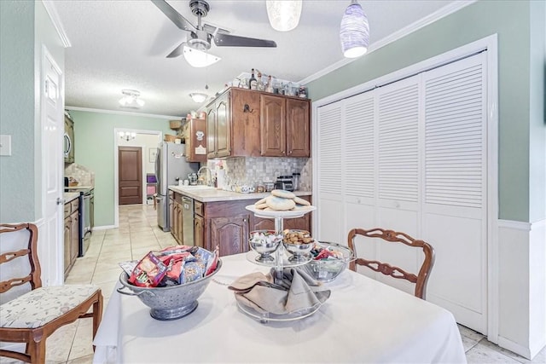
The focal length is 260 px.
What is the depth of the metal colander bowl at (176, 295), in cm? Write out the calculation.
Edge pixels: (121, 267), (222, 265)
True span: about 29.4 cm
Span in pixels = sqrt((222 - 121)^2 + (267 - 265)^2) = 101 px
Distance from the camera = focal length * true span / span in pixels = 260 * 29.4 / 101 = 75.7 cm
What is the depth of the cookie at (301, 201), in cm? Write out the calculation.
Edge pixels: (293, 199), (310, 205)
True span: about 7.4 cm
Span in pixels = sqrt((310 - 293)^2 + (205 - 199)^2) = 18 px
Distance from the camera = focal length * true span / span in pixels = 260 * 7.4 / 18 = 106.9 cm
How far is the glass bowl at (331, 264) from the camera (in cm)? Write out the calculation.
Edge pixels: (336, 243), (320, 281)
True span: about 17.0 cm
Span in pixels = sqrt((336 - 320)^2 + (281 - 243)^2) = 41 px
Distance from the camera = focal length * true span / span in pixels = 260 * 17.0 / 41 = 107.8 cm
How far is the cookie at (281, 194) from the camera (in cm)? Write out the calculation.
Edge pixels: (271, 191), (295, 196)
True span: about 9.8 cm
Span in pixels = sqrt((295 - 271)^2 + (196 - 191)^2) = 25 px
Distance from the camera = focal length * true span / span in pixels = 260 * 9.8 / 25 = 101.9 cm
